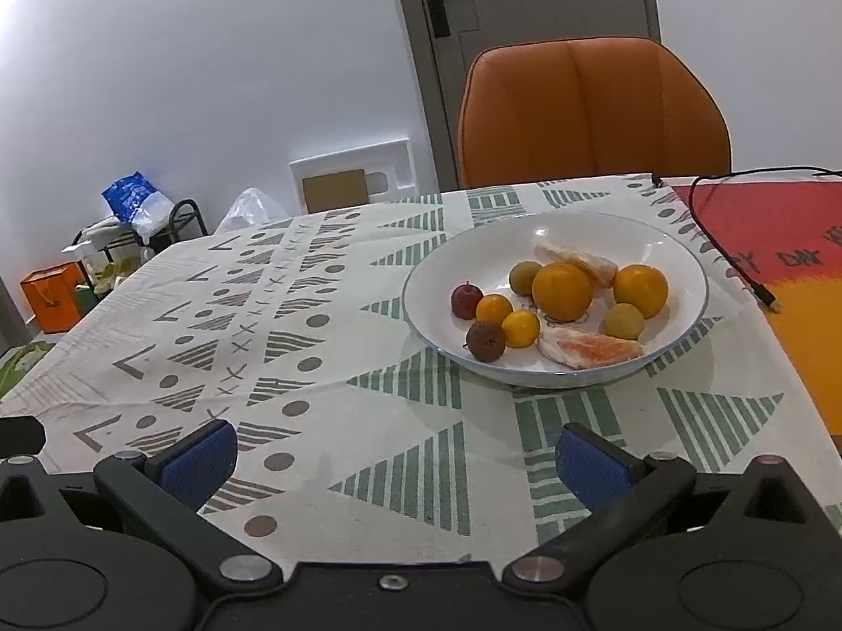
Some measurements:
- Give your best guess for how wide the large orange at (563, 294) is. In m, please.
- 0.041m
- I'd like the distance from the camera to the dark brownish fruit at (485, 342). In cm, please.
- 30.0cm
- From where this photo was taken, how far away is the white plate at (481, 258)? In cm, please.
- 39.2cm
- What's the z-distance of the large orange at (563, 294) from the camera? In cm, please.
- 31.3cm
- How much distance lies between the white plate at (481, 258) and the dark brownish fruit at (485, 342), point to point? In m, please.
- 0.111m
